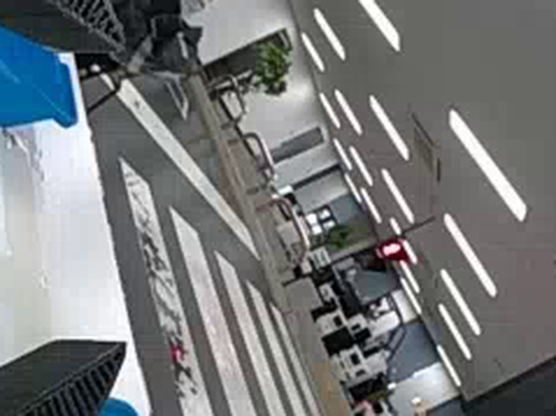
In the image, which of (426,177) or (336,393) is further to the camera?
(336,393)

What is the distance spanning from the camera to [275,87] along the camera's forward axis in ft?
28.315

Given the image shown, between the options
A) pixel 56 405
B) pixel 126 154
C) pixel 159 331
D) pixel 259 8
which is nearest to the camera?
pixel 56 405

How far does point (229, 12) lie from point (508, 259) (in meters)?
5.959

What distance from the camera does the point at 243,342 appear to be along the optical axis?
4266mm

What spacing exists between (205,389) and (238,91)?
6.363 metres

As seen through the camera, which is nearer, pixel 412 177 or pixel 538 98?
pixel 538 98

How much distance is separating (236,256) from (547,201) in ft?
10.677

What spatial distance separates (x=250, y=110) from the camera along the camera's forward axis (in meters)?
8.743

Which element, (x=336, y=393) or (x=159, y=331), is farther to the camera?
(x=336, y=393)

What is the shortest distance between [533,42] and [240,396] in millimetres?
3050

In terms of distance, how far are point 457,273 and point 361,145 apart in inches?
108.42

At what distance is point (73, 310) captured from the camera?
1.765 feet

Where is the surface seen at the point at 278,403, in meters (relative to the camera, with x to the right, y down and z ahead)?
(0.007, 1.684, 4.404)

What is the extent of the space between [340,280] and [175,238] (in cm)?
561.1

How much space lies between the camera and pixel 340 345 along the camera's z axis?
9.465 m

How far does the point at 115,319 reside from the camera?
24.14 inches

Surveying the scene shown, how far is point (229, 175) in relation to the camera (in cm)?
761.5

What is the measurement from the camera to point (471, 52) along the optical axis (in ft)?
12.943

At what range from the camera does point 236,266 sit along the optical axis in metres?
5.489

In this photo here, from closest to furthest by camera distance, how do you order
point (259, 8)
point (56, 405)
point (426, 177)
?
point (56, 405) → point (426, 177) → point (259, 8)

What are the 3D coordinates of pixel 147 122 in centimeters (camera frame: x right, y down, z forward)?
(-118.3, -79.0, 468.0)

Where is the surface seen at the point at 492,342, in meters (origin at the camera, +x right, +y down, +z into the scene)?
(3.189, 2.012, 7.368)
